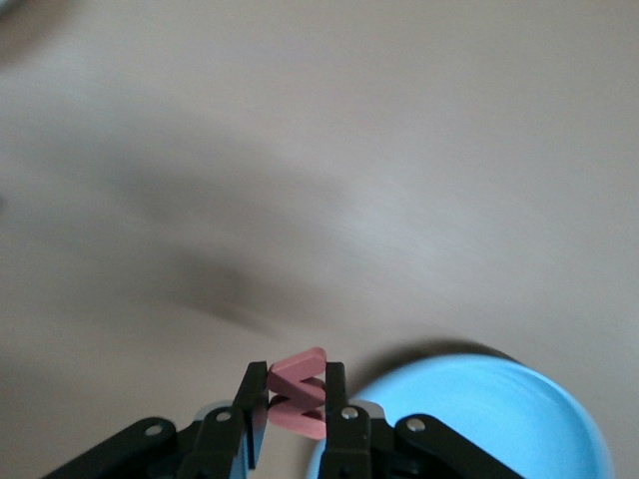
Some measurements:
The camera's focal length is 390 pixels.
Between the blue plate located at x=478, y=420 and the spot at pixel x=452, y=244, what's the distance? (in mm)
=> I get 126 mm.
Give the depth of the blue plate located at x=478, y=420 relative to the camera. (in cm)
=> Depth: 26.9 cm.
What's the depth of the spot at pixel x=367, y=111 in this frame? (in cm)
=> It's roughly 24.6 cm from the lens.
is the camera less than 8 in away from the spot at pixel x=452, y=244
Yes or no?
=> no
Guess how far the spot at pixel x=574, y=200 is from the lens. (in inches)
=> Estimated at 10.2 in.
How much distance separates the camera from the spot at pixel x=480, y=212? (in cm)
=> About 25.8 cm.
